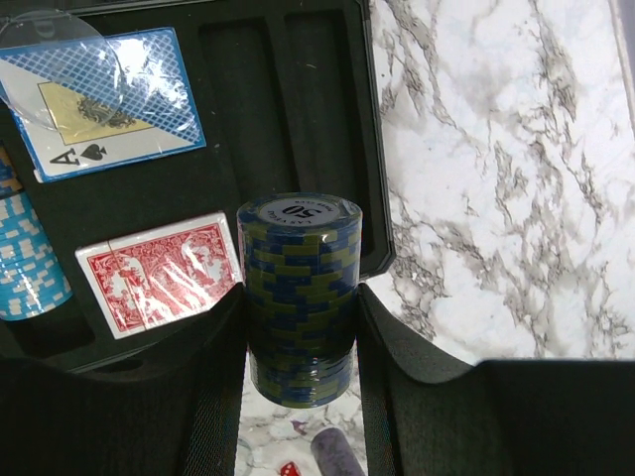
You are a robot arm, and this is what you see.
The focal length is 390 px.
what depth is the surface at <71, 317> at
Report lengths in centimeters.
25.2 centimeters
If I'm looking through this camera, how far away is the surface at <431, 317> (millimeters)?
419 millimeters
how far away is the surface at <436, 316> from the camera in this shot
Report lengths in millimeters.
422 millimeters
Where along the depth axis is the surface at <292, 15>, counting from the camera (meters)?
0.236 meters
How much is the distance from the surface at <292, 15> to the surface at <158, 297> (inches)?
7.7 inches
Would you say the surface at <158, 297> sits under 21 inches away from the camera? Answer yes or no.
Yes
